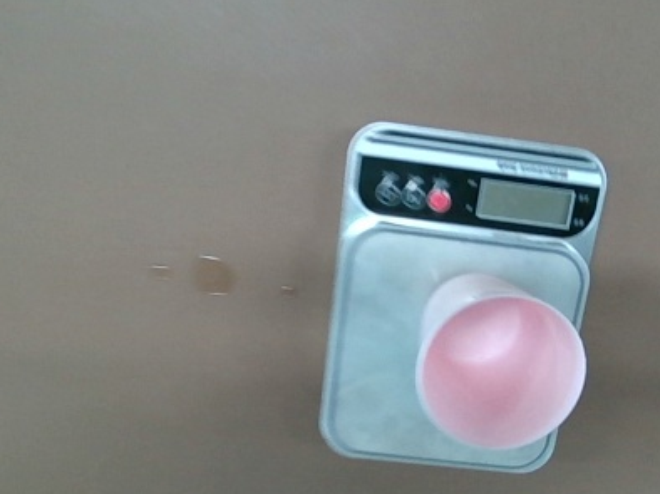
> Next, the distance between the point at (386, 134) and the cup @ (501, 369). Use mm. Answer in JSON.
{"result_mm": 146}
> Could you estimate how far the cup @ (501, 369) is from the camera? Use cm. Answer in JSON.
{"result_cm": 35.2}
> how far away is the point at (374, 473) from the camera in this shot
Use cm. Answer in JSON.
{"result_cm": 43.4}
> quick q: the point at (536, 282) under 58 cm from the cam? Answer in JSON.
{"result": true}
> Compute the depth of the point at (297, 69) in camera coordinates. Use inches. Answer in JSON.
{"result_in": 14.9}
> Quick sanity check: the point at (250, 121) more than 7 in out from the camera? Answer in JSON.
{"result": true}
